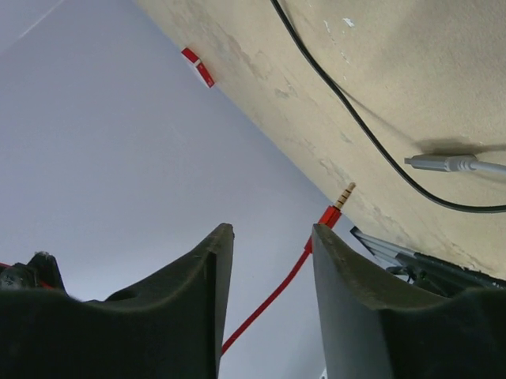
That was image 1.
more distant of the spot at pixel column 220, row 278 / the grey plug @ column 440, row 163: the grey plug @ column 440, row 163
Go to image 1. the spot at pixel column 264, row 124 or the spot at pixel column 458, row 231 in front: the spot at pixel column 458, row 231
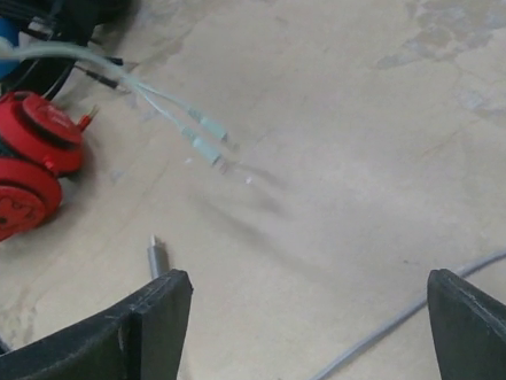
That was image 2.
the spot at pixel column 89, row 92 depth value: 0.585 m
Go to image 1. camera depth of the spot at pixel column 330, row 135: 0.349 m
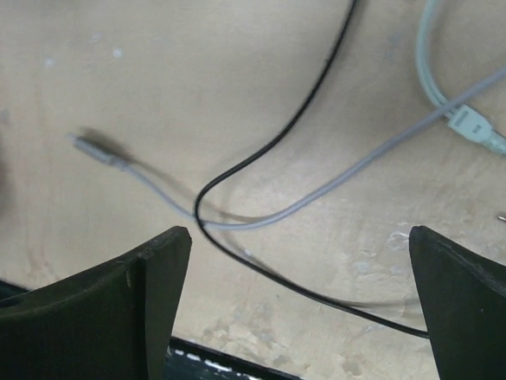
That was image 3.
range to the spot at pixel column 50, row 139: 0.338 m
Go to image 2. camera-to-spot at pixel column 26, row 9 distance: 0.571 m
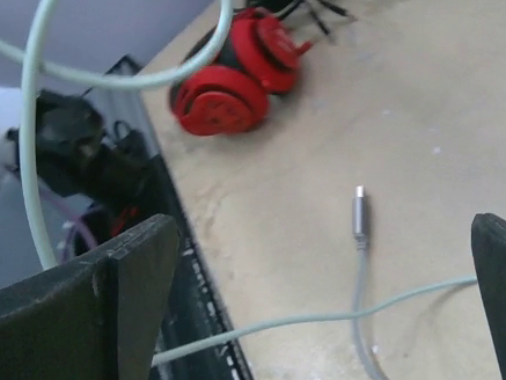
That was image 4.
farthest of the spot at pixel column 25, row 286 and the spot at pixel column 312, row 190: the spot at pixel column 312, row 190
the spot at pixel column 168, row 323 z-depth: 0.495 m
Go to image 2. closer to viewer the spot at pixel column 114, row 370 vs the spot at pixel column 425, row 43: the spot at pixel column 114, row 370
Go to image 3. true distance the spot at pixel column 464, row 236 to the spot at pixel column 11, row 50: 0.362 m
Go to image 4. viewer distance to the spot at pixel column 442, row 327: 0.332 m
